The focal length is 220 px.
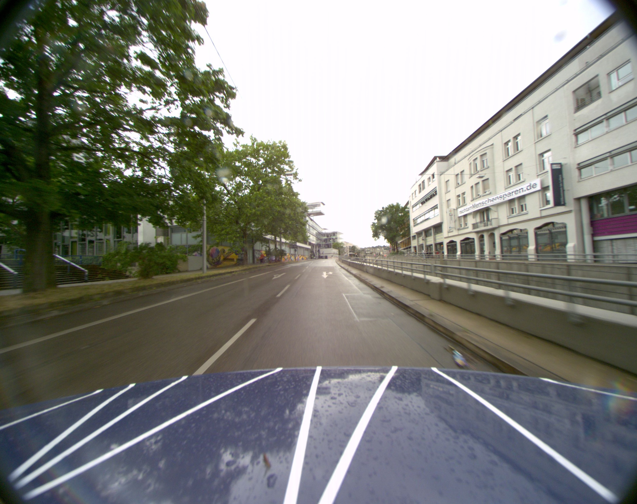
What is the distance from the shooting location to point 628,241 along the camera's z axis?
17.2 m

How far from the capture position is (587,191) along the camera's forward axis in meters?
18.8

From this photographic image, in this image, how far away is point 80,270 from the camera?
18.4 m

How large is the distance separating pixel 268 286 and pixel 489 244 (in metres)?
31.0

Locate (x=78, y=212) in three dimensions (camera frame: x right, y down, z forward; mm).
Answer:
(-10416, -1830, 9671)

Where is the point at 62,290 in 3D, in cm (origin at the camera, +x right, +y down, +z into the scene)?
(-1046, 145, 909)

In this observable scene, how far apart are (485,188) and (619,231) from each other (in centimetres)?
1388

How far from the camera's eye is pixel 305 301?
26.3 feet

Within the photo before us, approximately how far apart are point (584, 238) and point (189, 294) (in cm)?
3086

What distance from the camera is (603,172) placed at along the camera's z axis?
775 inches

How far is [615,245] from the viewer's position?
17.9m

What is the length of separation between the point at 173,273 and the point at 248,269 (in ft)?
27.0

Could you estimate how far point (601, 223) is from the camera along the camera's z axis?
18632 mm

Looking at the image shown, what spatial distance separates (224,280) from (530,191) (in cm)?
3108

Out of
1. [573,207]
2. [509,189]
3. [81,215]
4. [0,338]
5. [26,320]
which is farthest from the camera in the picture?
[509,189]

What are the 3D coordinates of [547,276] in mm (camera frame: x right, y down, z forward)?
(11333, 1111, 11135)

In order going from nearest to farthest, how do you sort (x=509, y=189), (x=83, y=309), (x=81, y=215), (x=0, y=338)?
(x=0, y=338), (x=83, y=309), (x=81, y=215), (x=509, y=189)

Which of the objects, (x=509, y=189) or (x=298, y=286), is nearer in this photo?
(x=298, y=286)

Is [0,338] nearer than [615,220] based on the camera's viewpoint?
Yes

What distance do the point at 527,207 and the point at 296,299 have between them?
29.6m

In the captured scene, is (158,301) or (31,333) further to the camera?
(158,301)

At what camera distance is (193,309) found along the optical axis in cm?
734

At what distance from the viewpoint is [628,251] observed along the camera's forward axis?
17.2 meters
